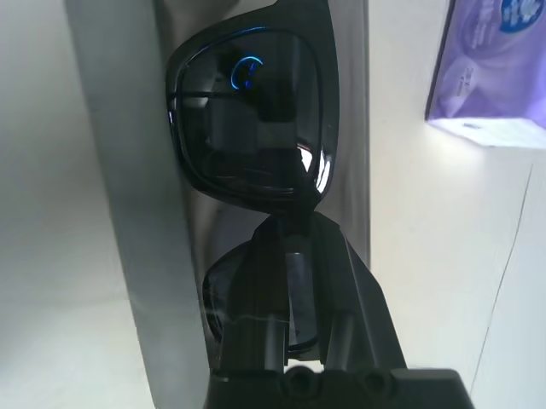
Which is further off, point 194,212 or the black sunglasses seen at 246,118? Point 194,212.
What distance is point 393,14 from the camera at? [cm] 19.7 cm.
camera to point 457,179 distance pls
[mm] 264 mm.
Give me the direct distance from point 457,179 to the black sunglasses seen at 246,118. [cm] 21.8 cm.
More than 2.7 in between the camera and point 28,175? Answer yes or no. Yes.
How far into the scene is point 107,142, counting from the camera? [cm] 12.8 cm.
